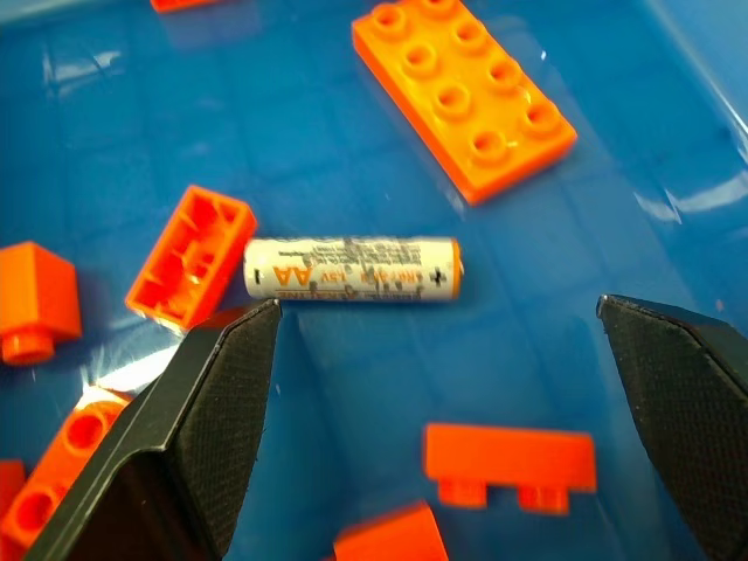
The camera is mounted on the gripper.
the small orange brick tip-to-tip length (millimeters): 33
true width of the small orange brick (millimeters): 19
